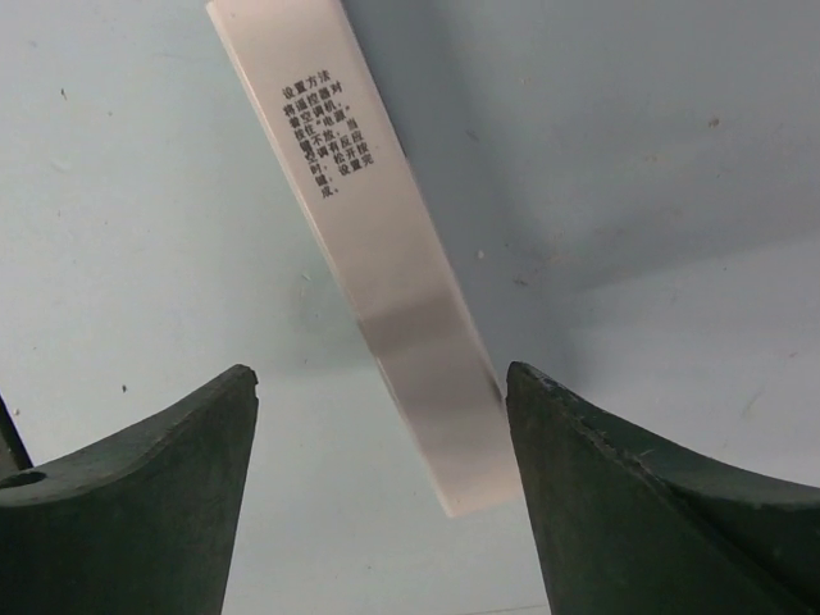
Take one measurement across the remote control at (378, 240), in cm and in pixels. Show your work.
True size ≈ 2.8 cm
Endpoints: (329, 264), (429, 216)
Size in the image = sqrt((429 - 329)^2 + (264 - 216)^2) = 111 px
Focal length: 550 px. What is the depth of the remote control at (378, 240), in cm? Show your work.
Distance from the camera = focal length * true size / size in the image = 550 * 2.8 / 111 = 13.9 cm
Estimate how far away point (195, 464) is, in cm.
9.8
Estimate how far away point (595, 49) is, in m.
0.145
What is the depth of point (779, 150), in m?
0.150
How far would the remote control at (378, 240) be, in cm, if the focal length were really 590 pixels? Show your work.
Distance from the camera = focal length * true size / size in the image = 590 * 2.8 / 111 = 14.9 cm
